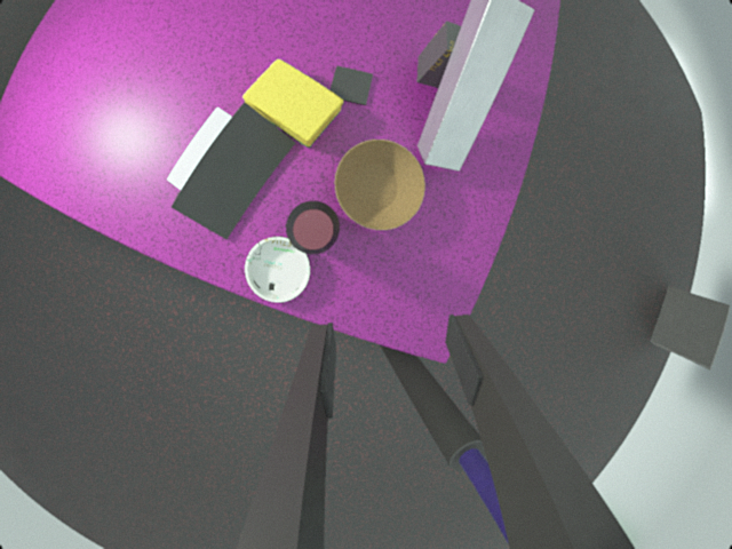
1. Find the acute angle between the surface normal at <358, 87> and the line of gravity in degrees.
0
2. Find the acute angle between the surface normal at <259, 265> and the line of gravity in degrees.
0
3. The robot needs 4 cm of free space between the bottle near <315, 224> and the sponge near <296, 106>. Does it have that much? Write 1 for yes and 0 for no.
1
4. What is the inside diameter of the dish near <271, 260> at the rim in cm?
7
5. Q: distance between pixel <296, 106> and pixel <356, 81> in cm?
10
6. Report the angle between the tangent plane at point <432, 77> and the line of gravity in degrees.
0
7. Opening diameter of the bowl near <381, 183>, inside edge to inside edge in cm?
11
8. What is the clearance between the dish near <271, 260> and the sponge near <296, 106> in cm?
12
